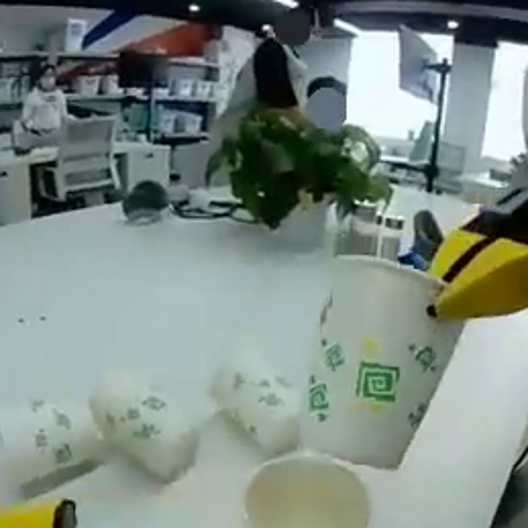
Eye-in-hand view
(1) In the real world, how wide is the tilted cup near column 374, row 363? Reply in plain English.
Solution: The breadth of the tilted cup near column 374, row 363 is about 2.2 inches.
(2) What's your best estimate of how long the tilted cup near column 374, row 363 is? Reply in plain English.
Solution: At full length, the tilted cup near column 374, row 363 measures close to 3.3 inches.
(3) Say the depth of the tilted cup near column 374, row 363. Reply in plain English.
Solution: The camera is separated from the tilted cup near column 374, row 363 by 6.8 inches.
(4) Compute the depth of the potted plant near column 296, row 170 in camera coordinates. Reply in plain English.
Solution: The potted plant near column 296, row 170 has a depth from the camera of 31.4 inches.
